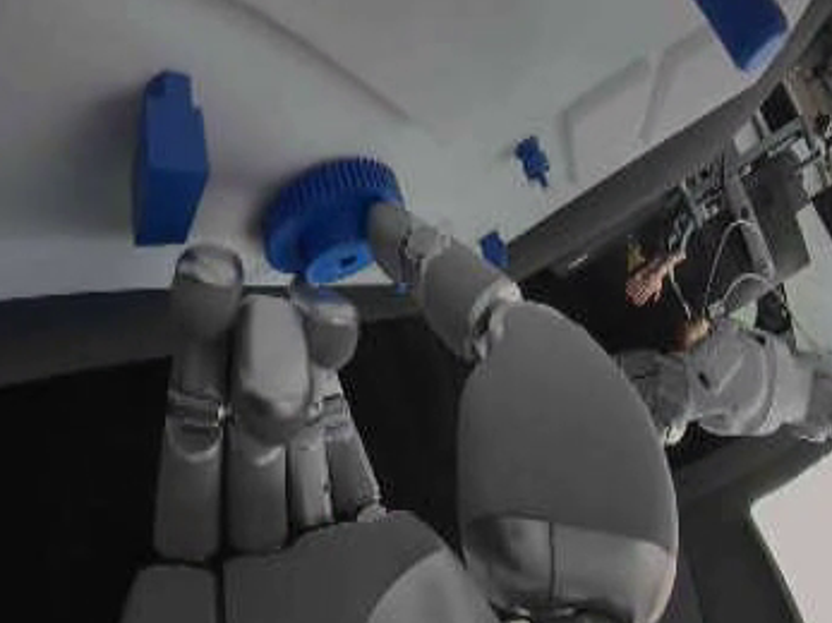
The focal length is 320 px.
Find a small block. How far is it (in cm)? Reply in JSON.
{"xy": [171, 156], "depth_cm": 4.9}
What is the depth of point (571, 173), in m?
0.198
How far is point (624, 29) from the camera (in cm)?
8.7
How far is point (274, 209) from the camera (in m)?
0.116
